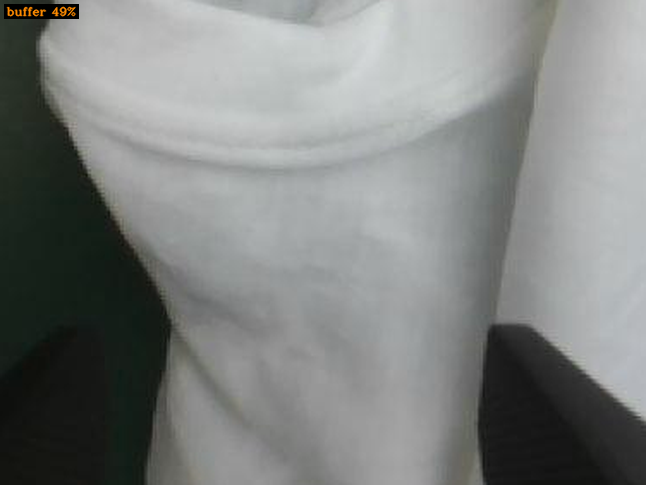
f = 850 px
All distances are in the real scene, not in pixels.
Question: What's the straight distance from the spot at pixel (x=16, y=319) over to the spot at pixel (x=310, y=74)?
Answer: I get 8.2 cm.

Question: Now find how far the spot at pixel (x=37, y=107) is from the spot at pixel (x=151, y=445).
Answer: Roughly 7.6 cm in a straight line.

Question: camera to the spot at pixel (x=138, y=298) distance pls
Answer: I'd say 17.5 cm.

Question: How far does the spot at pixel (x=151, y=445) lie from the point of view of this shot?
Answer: I'd say 18.5 cm.

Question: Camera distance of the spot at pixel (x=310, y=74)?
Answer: Close to 14.6 cm.

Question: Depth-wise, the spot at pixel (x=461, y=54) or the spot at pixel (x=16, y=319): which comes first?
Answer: Should be the spot at pixel (x=461, y=54).

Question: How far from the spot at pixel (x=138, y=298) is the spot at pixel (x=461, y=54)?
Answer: Around 8.1 cm, point to point.

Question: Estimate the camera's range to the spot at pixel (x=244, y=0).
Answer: 15.1 cm.

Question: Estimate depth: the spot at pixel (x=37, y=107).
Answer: 16.2 cm.

